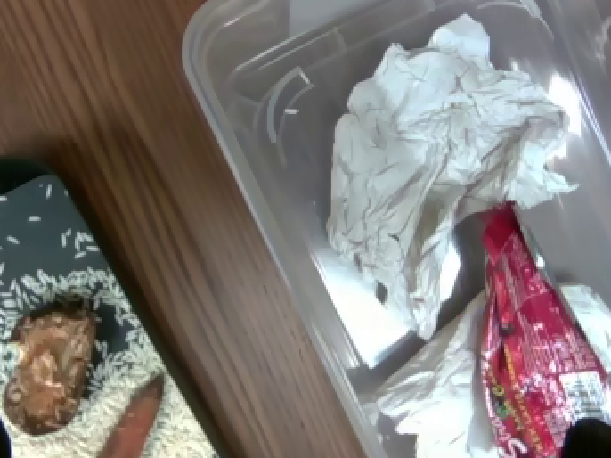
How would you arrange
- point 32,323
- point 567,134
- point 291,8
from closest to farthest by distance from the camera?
1. point 291,8
2. point 32,323
3. point 567,134

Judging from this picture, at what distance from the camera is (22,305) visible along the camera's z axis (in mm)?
293

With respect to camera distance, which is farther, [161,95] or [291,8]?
[161,95]

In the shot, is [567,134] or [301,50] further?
[567,134]

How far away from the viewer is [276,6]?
21.1 cm

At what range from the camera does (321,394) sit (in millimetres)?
313

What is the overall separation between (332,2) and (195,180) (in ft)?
0.36

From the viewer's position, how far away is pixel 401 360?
0.31 metres

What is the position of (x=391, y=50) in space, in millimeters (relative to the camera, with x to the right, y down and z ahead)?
(40, -83, 273)

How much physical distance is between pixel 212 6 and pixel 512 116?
0.545ft

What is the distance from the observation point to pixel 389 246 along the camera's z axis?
0.29 m

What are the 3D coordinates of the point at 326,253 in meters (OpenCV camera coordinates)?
(0.011, 0.013, 0.303)

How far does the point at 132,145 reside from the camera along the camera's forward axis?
0.956ft

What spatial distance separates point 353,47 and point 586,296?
0.546ft

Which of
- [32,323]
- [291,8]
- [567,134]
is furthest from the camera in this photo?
[567,134]

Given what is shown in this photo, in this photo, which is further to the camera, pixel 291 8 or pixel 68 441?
pixel 68 441

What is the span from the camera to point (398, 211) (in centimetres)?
28.7

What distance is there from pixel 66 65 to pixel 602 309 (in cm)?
28.9

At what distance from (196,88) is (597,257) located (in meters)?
0.24

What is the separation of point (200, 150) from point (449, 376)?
0.17 m

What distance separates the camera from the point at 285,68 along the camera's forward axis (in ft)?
0.94

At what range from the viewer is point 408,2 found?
0.945ft

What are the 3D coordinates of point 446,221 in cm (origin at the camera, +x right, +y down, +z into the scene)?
(6.7, -0.3, 27.8)
